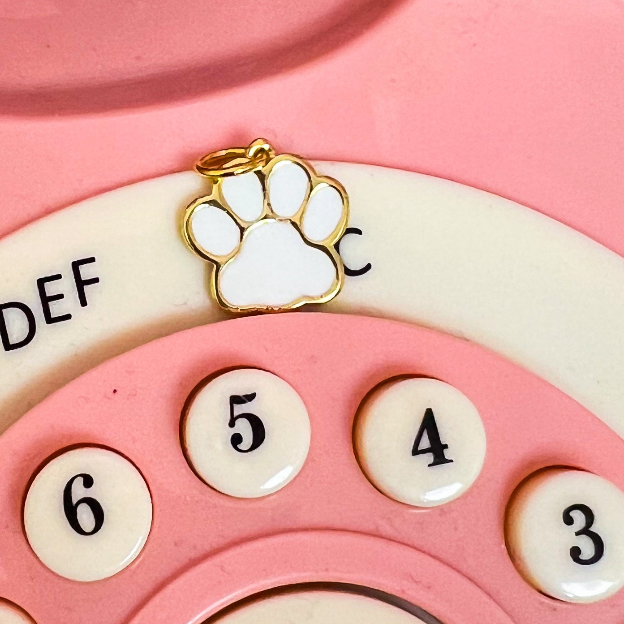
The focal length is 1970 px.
[request] Does the white enamel paw print charm measure wider than 3.9 centimetres across?
[reply] No.
